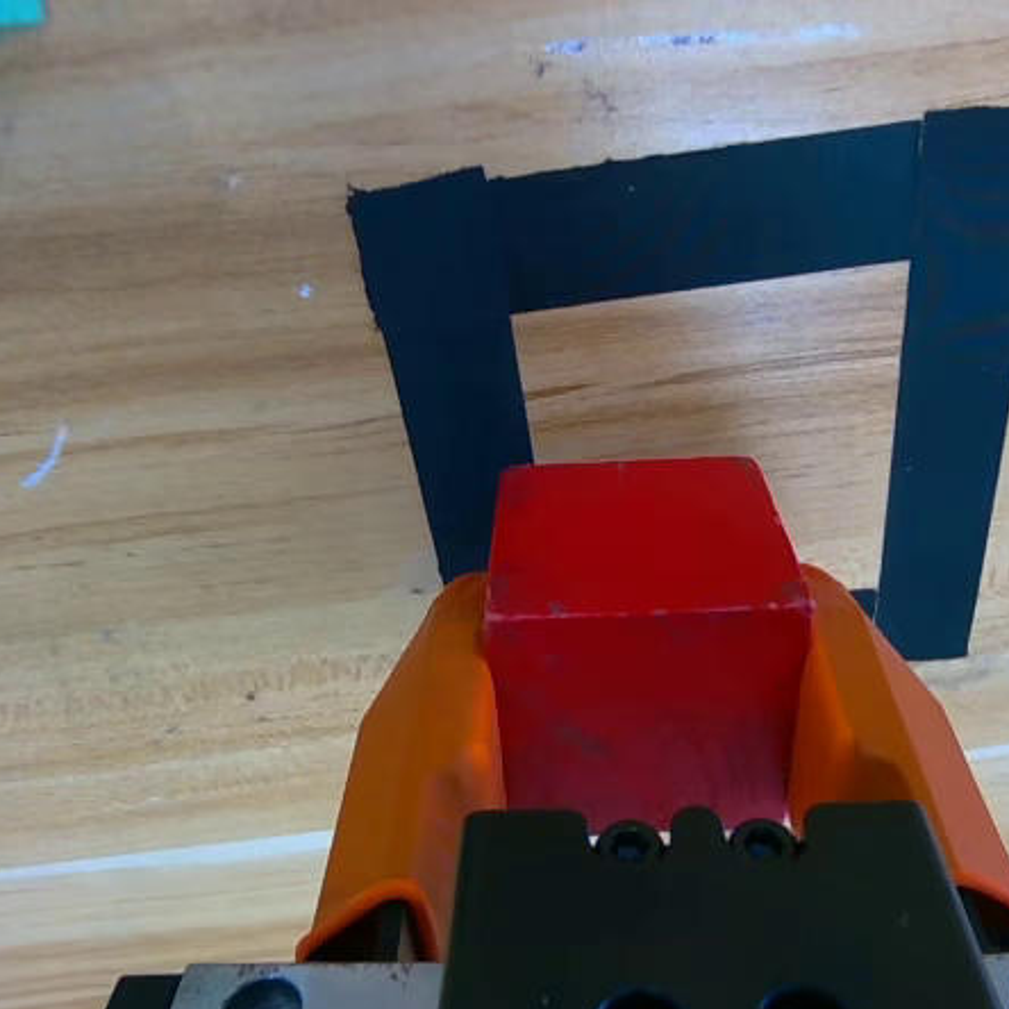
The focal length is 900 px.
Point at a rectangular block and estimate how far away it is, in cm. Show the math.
Position in the image: (651, 607)
Edges: (487, 652), (807, 637)
Span in pixels = √((807 - 487)² + (652 - 637)²) = 320 px
Physical span ≈ 3.9 cm
Distance = focal length × physical span / span in pixels = 900 × 3.9 / 320 = 11.0 cm
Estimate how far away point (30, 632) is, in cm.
16.4
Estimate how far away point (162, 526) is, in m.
0.154
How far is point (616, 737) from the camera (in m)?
0.117
